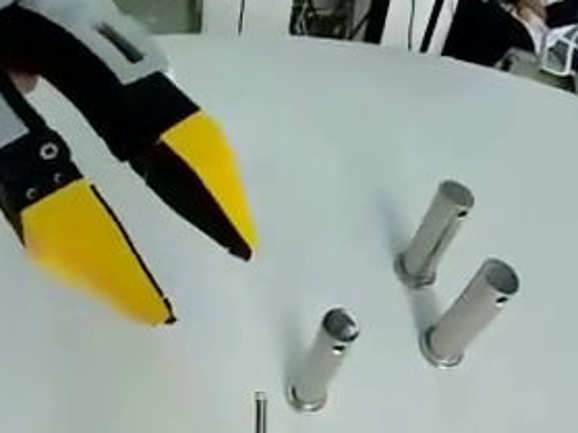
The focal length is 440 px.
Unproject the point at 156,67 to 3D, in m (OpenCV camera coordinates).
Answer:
(-0.043, -0.053, 0.141)

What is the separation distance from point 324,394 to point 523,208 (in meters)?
0.249

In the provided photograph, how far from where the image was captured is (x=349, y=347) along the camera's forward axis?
0.474 ft

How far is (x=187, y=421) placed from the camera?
16.9cm

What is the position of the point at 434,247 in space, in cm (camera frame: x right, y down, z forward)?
(7.8, 1.4, 22.6)

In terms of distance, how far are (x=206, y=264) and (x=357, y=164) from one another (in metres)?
0.145

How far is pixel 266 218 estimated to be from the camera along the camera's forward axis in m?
0.265

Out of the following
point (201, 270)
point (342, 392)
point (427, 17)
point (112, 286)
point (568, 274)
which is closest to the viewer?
point (112, 286)

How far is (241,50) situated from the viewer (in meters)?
0.445

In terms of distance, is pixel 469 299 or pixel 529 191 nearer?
pixel 469 299

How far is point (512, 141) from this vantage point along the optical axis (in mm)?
409

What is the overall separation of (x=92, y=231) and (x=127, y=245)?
10 millimetres

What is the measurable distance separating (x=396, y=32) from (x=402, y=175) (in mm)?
1855

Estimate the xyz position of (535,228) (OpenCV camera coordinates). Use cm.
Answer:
(19.7, 0.2, 31.1)

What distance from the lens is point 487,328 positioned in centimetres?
23.2

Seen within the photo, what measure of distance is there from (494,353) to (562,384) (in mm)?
54

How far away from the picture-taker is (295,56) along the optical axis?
44.9cm

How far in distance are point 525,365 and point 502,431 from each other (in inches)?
1.89

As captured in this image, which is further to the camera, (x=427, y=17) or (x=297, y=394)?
(x=427, y=17)

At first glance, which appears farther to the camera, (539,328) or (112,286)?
(539,328)

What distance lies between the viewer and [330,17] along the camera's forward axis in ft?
8.169

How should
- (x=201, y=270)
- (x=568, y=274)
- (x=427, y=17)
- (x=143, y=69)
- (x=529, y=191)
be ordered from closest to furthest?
1. (x=143, y=69)
2. (x=201, y=270)
3. (x=568, y=274)
4. (x=529, y=191)
5. (x=427, y=17)

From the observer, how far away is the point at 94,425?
6.26 inches
